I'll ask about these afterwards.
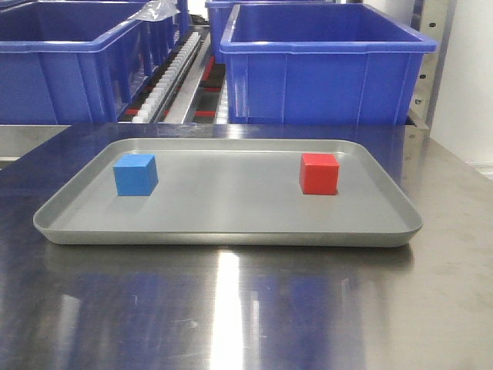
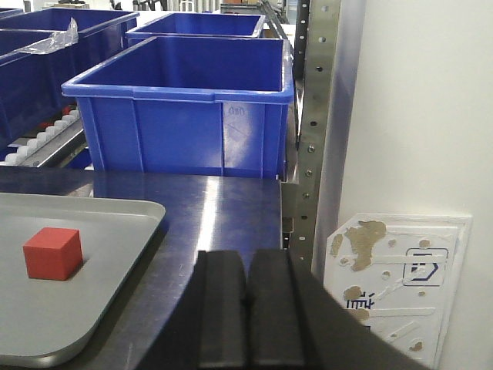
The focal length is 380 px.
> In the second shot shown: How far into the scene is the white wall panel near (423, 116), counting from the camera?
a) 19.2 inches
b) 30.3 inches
b) 30.3 inches
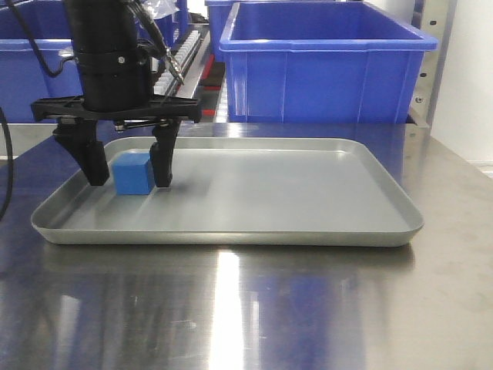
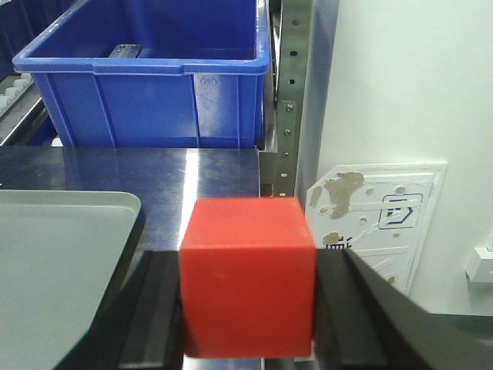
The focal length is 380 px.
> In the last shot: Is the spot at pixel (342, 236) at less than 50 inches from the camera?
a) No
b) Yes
b) Yes
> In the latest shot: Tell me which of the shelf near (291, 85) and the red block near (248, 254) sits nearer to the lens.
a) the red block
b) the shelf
a) the red block
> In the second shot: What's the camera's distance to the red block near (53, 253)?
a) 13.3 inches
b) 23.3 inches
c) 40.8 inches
a) 13.3 inches
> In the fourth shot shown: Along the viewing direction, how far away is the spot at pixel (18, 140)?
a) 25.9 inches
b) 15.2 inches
a) 25.9 inches
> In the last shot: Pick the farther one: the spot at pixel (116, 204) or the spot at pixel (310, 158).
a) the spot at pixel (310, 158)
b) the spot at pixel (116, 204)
a) the spot at pixel (310, 158)
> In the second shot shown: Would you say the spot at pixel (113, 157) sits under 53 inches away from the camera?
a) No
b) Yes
b) Yes
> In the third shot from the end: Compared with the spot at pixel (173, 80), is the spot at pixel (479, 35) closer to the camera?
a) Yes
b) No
a) Yes
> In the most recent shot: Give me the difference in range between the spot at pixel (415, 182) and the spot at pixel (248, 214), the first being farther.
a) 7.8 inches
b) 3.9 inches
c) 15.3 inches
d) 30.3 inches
d) 30.3 inches
